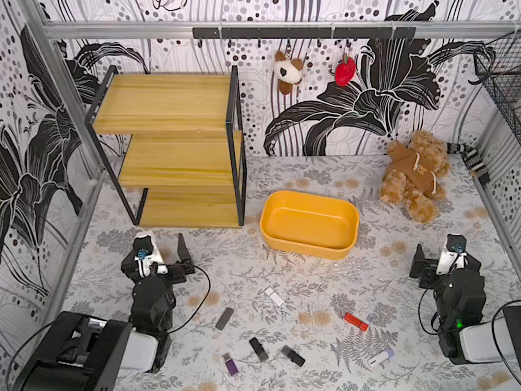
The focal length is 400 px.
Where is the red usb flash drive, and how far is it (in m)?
(353, 319), 0.903 m
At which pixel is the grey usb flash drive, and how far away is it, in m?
(226, 316), 0.922 m
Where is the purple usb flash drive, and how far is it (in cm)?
(231, 364), 84.7 cm
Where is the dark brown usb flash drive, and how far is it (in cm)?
(286, 350), 86.3 cm
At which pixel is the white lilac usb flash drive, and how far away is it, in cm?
(383, 356), 85.1 cm
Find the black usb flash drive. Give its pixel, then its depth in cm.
(254, 343), 87.4 cm
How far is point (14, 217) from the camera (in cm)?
87.3
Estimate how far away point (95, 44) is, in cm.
97.8
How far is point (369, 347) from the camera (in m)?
0.868
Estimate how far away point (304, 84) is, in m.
1.088
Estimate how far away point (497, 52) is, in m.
1.006
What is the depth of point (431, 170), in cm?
110.9
